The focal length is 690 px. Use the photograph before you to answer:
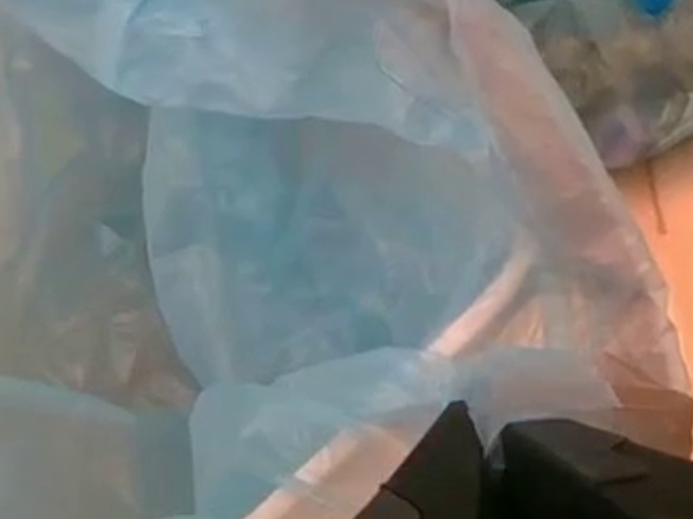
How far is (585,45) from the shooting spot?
0.42 meters

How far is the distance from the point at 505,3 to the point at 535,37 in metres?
0.03

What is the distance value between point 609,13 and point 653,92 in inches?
2.16

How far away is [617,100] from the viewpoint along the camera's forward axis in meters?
0.42

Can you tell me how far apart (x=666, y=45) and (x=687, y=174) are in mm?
92

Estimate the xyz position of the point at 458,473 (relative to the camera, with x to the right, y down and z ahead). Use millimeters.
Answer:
(13, 24, 76)

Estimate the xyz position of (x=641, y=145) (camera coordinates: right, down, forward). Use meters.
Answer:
(0.191, -0.074, 0.432)

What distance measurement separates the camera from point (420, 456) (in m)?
0.08

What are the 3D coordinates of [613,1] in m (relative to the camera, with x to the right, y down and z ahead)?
(0.164, -0.158, 0.416)

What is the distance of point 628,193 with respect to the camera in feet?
1.49

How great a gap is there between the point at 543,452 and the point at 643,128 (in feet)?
1.33

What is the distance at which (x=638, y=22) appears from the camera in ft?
1.34

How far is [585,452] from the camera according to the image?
0.235ft

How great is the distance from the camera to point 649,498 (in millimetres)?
56

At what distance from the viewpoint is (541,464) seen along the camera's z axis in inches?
2.93

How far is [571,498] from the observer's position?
0.217 ft
